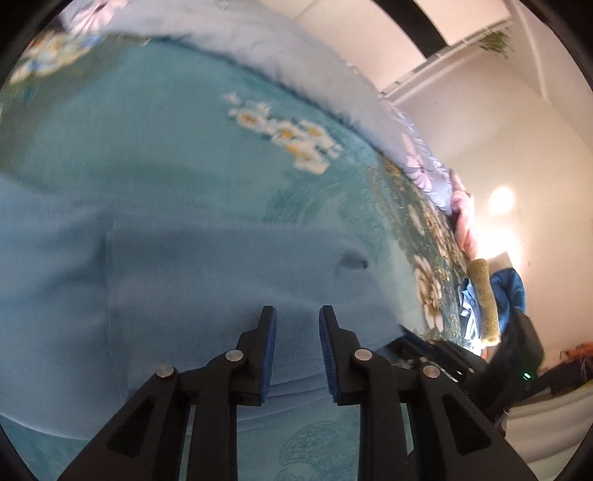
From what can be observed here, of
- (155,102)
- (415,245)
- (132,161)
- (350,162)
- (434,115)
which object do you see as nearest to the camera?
(132,161)

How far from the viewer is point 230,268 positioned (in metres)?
0.145

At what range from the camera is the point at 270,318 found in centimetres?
10.4

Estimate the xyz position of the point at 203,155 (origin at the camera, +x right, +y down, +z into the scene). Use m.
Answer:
(-0.092, -0.099, 0.200)

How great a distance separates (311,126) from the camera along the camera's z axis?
0.364 m

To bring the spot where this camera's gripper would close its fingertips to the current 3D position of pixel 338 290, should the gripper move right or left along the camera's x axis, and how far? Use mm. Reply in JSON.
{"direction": "right", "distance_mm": 36}

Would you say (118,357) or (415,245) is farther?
(415,245)

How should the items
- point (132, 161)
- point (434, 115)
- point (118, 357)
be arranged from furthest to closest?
1. point (434, 115)
2. point (132, 161)
3. point (118, 357)

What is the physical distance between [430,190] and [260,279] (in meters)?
0.760

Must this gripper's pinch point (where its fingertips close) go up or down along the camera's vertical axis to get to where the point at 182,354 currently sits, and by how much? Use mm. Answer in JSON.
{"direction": "down", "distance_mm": 23}

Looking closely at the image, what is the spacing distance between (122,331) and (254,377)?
0.092 metres

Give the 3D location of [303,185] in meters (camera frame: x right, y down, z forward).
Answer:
(0.011, -0.088, 0.278)

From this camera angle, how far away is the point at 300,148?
0.311 metres

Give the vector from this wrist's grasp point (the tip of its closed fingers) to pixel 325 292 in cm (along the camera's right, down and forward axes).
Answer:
(2.4, -0.5, 4.3)

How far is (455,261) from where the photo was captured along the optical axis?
69.7 centimetres

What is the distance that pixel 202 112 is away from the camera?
0.220 meters

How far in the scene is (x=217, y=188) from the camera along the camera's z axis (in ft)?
0.645

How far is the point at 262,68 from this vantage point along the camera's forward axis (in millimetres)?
318

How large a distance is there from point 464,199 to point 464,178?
1.709 meters

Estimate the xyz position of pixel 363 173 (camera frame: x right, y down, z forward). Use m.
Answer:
(0.131, -0.158, 0.409)

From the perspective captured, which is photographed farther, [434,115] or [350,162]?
[434,115]

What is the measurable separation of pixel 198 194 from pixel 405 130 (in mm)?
790

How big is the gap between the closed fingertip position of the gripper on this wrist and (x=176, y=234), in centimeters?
9.0

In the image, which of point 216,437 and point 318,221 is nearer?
point 216,437

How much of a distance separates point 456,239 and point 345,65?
3.342 ft

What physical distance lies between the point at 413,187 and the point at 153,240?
0.718 m

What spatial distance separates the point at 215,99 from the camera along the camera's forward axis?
0.792 ft
